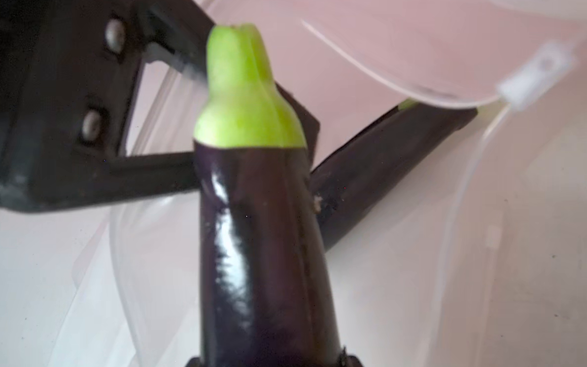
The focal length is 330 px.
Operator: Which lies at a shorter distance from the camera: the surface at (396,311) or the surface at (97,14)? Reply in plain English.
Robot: Comparing the surface at (396,311) and the surface at (97,14), the smaller distance from the camera belongs to the surface at (97,14).
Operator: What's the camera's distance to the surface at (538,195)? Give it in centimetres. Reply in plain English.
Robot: The depth of the surface at (538,195) is 19.2 cm.
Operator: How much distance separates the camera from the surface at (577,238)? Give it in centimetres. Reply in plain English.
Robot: In this image, the depth of the surface at (577,238) is roughly 17.8 cm.
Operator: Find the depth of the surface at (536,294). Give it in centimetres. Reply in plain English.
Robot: The camera sees the surface at (536,294) at a depth of 17.6 cm.
